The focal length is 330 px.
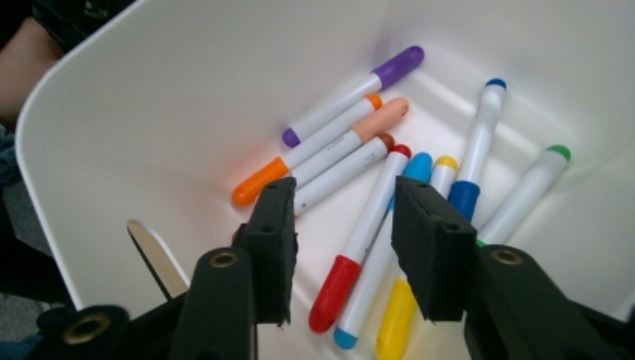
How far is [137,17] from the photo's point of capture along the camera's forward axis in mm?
138

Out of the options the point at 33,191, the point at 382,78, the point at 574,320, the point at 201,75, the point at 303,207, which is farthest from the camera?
the point at 382,78

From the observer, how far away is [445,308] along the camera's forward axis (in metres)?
0.075

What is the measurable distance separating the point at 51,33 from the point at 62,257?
253 mm

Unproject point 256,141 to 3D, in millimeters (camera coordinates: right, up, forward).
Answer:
(-43, 27, 236)

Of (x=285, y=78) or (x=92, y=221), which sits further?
(x=285, y=78)

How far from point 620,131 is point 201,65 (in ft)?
0.790

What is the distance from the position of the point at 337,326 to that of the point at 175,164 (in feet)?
0.455

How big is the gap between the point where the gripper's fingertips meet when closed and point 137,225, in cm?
9.8

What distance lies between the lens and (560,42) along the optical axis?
0.637ft

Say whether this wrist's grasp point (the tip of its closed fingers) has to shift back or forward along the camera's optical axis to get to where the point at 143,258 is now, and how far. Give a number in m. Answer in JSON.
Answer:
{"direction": "forward", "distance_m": 0.020}

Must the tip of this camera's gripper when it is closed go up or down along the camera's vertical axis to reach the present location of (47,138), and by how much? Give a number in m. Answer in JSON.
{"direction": "up", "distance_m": 0.022}

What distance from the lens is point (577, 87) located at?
201mm

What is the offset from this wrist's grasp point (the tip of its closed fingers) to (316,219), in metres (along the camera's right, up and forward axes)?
(-0.009, -0.022, 0.120)

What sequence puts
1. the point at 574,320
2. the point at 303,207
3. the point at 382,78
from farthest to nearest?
1. the point at 382,78
2. the point at 303,207
3. the point at 574,320

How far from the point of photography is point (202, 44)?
0.537 feet

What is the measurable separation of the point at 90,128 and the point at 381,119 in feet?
0.573

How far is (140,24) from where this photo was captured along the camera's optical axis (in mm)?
141

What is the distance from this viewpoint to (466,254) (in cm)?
7.1

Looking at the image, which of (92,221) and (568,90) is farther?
(568,90)

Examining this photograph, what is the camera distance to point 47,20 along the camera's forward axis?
24.4 centimetres

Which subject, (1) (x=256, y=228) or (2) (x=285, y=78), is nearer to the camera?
(1) (x=256, y=228)

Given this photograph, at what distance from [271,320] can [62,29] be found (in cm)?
29.3

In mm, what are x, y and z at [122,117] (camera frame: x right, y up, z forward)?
(-94, 30, 156)

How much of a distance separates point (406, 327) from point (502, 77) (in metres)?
0.185

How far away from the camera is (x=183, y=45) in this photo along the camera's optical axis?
0.520 ft

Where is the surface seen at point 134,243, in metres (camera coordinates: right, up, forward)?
(-0.076, -0.027, 0.135)
